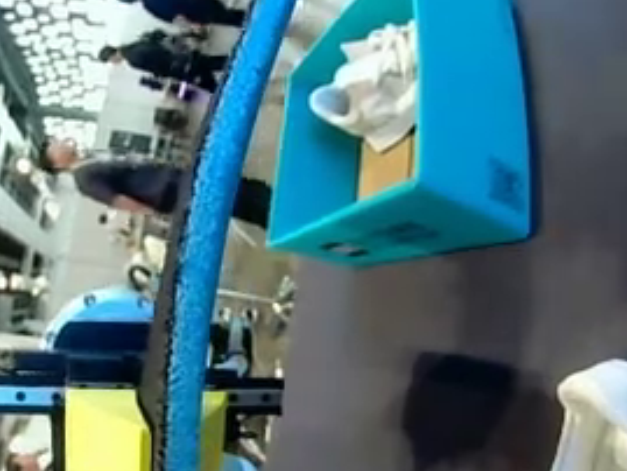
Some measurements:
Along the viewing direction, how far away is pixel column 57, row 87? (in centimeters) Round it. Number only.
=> 686
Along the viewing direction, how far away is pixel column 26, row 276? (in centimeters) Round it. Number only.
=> 666
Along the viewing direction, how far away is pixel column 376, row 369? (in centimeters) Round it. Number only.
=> 63
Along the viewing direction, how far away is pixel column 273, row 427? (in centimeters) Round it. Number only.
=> 90
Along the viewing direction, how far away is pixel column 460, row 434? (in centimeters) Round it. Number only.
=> 46
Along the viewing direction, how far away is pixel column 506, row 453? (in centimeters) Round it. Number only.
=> 39
